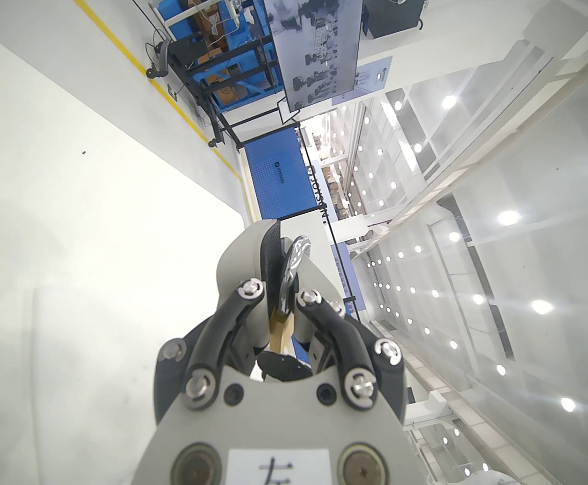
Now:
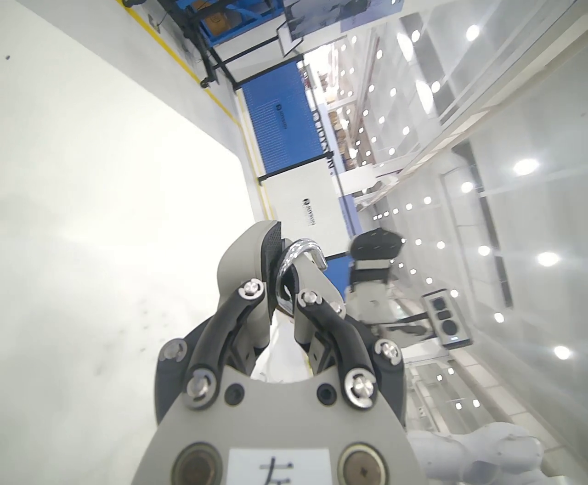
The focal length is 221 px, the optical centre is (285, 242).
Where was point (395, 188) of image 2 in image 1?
[386, 237]
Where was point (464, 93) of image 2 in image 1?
[444, 153]
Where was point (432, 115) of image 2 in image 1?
[417, 172]
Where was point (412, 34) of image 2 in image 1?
[395, 104]
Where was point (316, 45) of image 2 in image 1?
[311, 115]
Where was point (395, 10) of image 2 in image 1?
[379, 87]
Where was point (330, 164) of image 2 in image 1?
[323, 213]
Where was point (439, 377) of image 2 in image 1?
[444, 440]
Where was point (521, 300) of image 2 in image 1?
[521, 351]
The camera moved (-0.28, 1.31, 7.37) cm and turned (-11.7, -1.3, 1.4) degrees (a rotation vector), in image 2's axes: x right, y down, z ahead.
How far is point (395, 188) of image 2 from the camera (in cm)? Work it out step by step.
Match in image 1: (386, 237)
Lens distortion: small
Corrected for the turn = (386, 237) rotated by (11.7, 1.3, -1.4) degrees = (394, 188)
Shift in x = 394 - 395 = -1 px, too small to triangulate
Depth ≈ 870.5 cm
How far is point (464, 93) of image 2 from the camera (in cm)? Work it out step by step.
Match in image 1: (444, 153)
Lens distortion: too large to triangulate
Depth ≈ 545.1 cm
